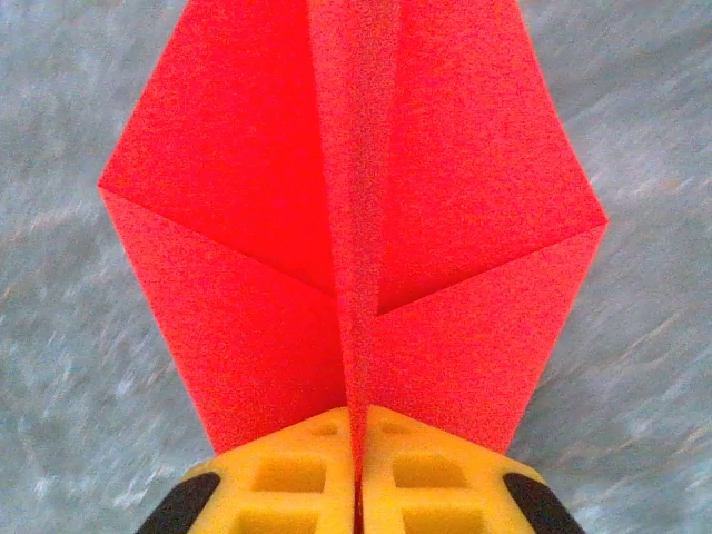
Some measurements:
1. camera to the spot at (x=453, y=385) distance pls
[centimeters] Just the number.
9.1
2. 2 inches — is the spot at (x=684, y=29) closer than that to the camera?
no
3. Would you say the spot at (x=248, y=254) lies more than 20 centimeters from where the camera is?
no
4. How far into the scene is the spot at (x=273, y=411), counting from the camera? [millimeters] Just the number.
92
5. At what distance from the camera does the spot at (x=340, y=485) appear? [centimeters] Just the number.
6.1
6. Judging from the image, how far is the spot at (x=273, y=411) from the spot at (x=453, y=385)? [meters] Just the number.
0.038
